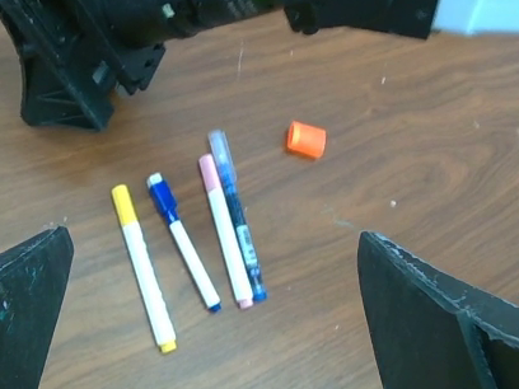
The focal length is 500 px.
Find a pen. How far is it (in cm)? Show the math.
Location: (134, 238)
Opposite edges: (116, 187), (169, 351)
Size in the image = sqrt((169 - 116)**2 + (351 - 187)**2) = 172 px
Physical size ~ 12.1 cm
Distance = focal length * physical size / size in the image = 500 * 12.1 / 172 = 35.2 cm
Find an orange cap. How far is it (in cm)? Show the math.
Location: (305, 140)
Opposite edges: (288, 135), (325, 145)
Size in the image = sqrt((325 - 288)**2 + (145 - 135)**2) = 38 px
Physical size ~ 3.4 cm
Distance = focal length * physical size / size in the image = 500 * 3.4 / 38 = 44.7 cm
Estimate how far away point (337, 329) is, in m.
0.388
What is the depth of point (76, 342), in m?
0.322
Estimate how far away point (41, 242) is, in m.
0.129
